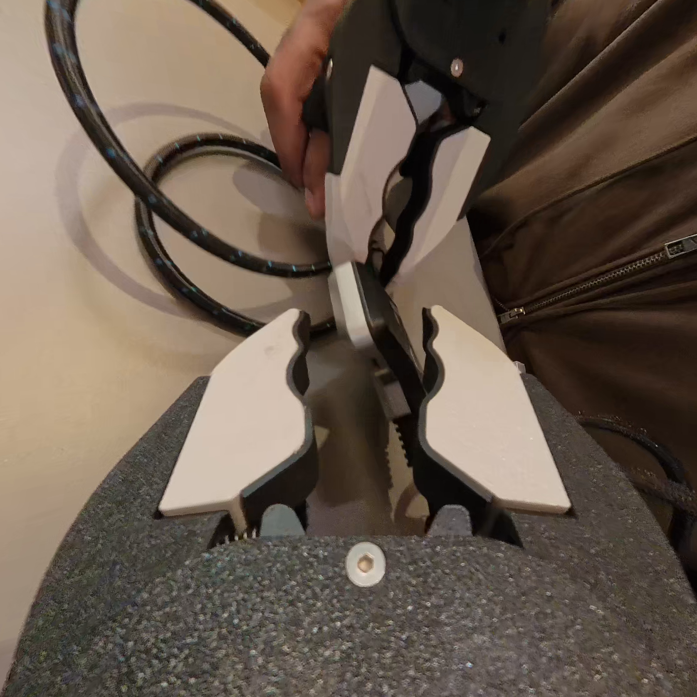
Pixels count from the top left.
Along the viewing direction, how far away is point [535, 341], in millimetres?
Looks like 275 millimetres.

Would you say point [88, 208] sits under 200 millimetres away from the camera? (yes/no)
Yes.

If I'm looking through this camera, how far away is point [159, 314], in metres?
About 0.142 metres.

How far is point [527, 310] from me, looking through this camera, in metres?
I'd say 0.284 metres.

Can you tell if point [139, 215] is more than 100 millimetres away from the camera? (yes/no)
Yes.

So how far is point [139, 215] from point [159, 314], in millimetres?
Best guess: 44 millimetres.

